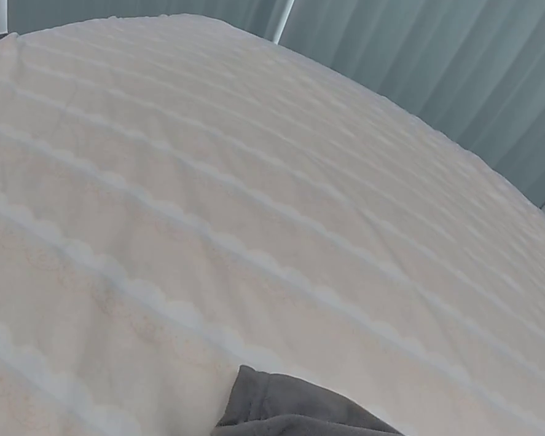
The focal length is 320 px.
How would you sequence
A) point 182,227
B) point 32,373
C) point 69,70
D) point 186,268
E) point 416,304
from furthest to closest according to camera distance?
1. point 69,70
2. point 416,304
3. point 182,227
4. point 186,268
5. point 32,373

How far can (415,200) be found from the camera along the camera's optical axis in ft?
1.500

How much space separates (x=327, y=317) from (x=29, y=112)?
1.179 feet

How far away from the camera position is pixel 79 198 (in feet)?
0.721

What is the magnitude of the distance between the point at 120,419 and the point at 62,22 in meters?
2.043

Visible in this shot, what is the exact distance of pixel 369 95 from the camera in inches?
36.27

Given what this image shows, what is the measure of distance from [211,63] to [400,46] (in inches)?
36.68

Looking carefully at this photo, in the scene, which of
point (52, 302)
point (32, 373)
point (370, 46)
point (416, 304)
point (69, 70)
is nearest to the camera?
point (32, 373)

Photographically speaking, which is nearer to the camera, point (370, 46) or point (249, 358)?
point (249, 358)

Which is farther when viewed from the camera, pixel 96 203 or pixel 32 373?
pixel 96 203

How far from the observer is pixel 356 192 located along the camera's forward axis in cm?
39.1

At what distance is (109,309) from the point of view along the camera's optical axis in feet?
0.537

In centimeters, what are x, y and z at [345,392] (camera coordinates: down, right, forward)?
(10.8, 4.9, 18.0)

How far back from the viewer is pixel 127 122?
0.325m

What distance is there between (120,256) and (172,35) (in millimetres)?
684

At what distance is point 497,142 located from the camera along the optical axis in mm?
1243

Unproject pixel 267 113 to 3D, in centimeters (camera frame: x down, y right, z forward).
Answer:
(-15.6, -0.6, 47.7)

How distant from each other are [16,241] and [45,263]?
2.9cm

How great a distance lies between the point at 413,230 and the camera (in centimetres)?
38.1

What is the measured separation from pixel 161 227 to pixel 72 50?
449mm

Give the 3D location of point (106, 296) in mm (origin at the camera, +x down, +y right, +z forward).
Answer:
(44, -99, 169)

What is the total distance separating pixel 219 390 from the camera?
0.153 m
